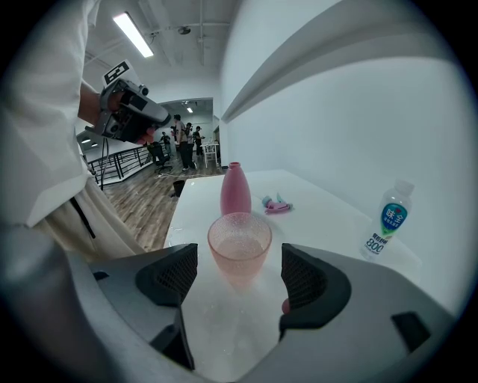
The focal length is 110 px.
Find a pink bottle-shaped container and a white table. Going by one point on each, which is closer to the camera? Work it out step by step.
Pink bottle-shaped container: pixel (235, 191), depth: about 25.3 cm
White table: pixel (328, 218), depth: about 27.9 cm
Comparison: 25.3 < 27.9
Closer: pink bottle-shaped container
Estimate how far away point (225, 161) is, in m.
3.383
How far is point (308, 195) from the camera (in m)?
0.402
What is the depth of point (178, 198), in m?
1.907
